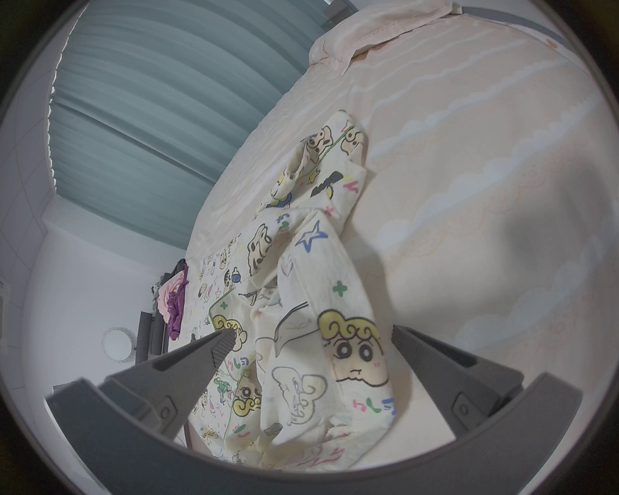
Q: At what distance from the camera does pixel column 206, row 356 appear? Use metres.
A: The depth is 0.060 metres.
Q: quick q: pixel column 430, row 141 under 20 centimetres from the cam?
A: Yep.
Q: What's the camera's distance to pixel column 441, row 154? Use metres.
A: Estimated at 0.093 metres.
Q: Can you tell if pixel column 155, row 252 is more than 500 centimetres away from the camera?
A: Nope.
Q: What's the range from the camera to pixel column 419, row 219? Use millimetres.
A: Maybe 94 millimetres.
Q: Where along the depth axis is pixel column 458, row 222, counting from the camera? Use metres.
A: 0.076 metres from the camera.
